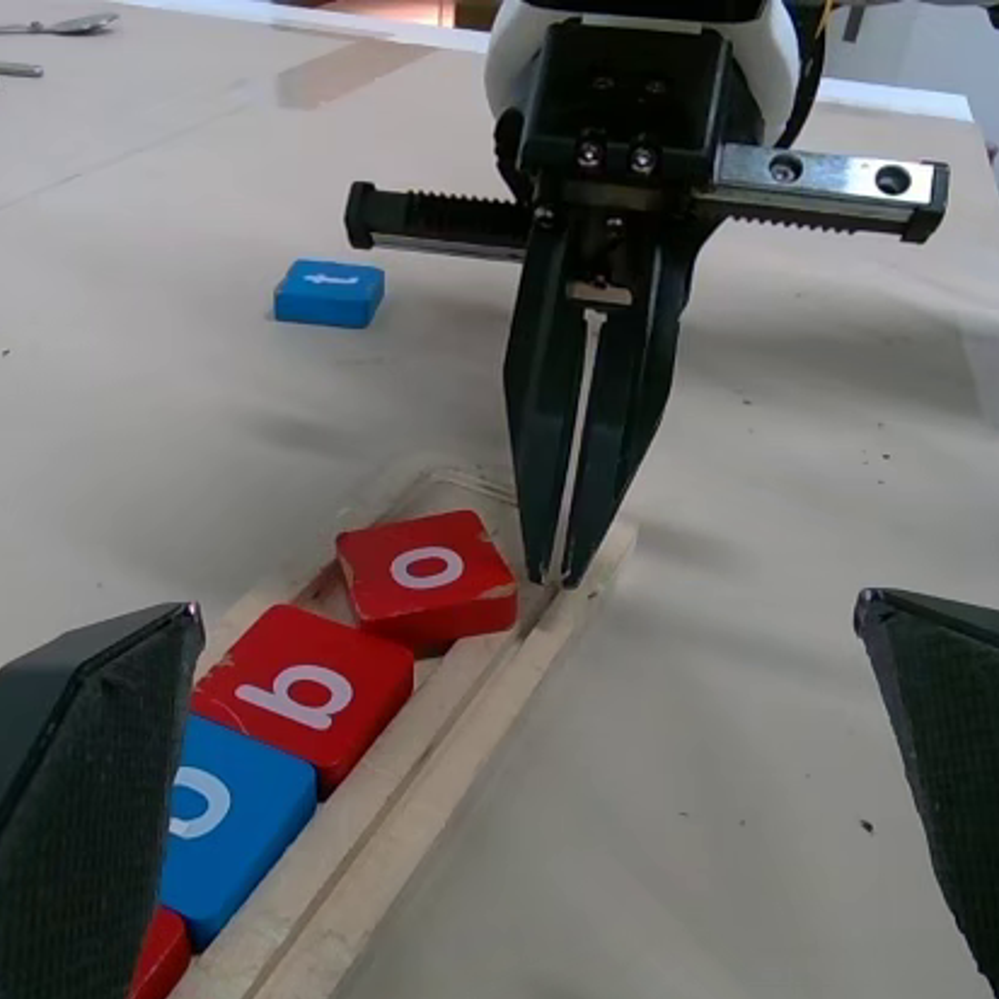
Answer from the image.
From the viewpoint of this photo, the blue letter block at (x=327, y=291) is 29.6 centimeters away.
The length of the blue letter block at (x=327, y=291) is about 3.2 centimeters.
